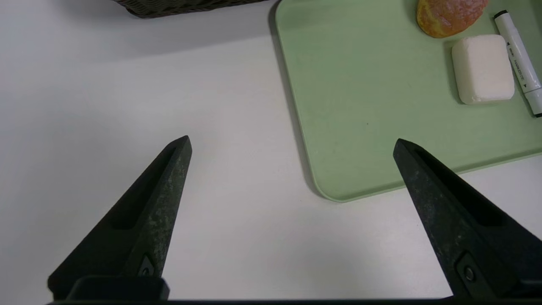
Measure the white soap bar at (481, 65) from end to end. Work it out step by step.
Actual size: about 8.5 cm
Edges: (477, 36), (488, 102)
Size in the image = sqrt((488 - 477)^2 + (102 - 36)^2) = 67 px
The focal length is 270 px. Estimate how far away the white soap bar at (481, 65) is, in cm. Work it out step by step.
Depth = focal length * actual size / size in the image = 270 * 8.5 / 67 = 34.3 cm
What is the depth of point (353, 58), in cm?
35.4
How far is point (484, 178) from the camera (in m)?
0.35
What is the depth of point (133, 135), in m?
0.32
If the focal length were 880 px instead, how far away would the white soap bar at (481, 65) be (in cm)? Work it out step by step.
Depth = focal length * actual size / size in the image = 880 * 8.5 / 67 = 111.6 cm
